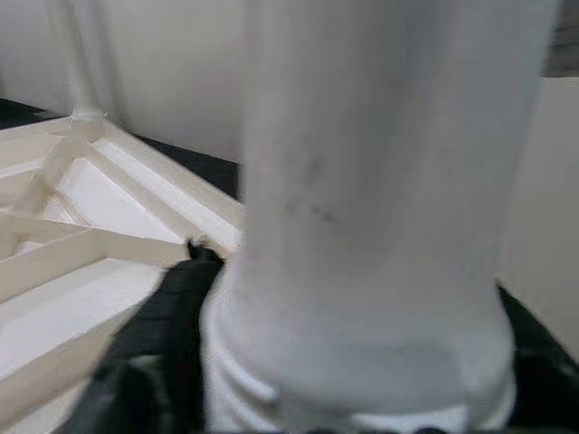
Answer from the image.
From the spot at pixel (61, 36), how far is the spot at pixel (458, 58)? I need it in cm. Format: JSON Answer: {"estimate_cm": 58.4}
Tell me how far into the scene the spot at pixel (458, 58) sits, measured from the camera. I need it in cm. Format: JSON Answer: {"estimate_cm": 5.0}
how far between the spot at pixel (411, 124) and the spot at pixel (369, 337)
I need it in cm. Format: JSON Answer: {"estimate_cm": 3.3}
Report the depth value at the spot at pixel (61, 36). I need it in cm. Format: JSON Answer: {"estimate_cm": 48.3}
Less than 2.4 cm from the camera: is that where the spot at pixel (369, 337) is? Format: JSON Answer: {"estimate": false}
